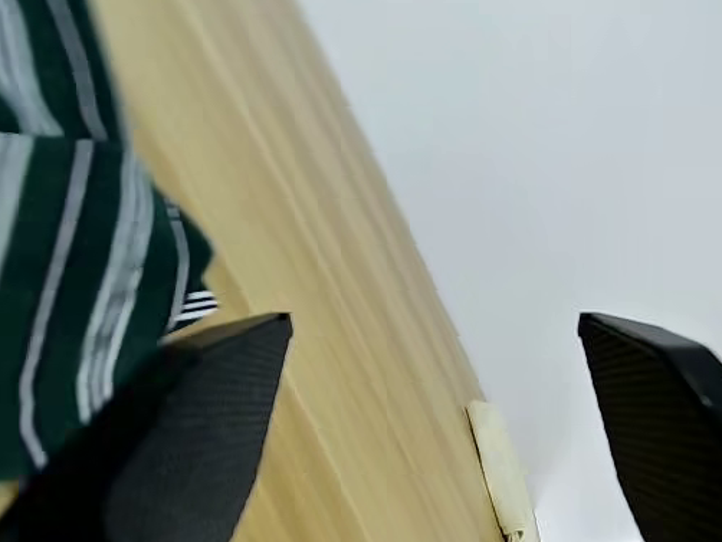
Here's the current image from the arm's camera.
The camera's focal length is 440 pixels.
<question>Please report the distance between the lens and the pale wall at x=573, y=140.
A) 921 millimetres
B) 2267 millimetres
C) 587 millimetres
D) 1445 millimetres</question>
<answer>C) 587 millimetres</answer>
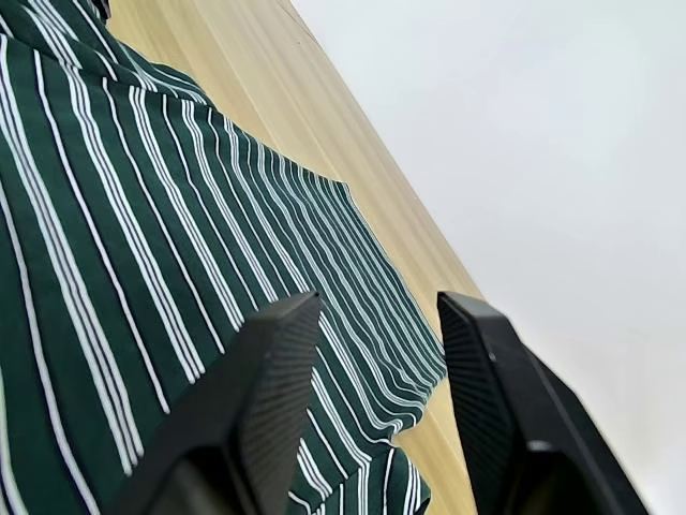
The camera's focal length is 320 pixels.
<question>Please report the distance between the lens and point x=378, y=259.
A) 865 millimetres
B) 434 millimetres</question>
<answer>B) 434 millimetres</answer>
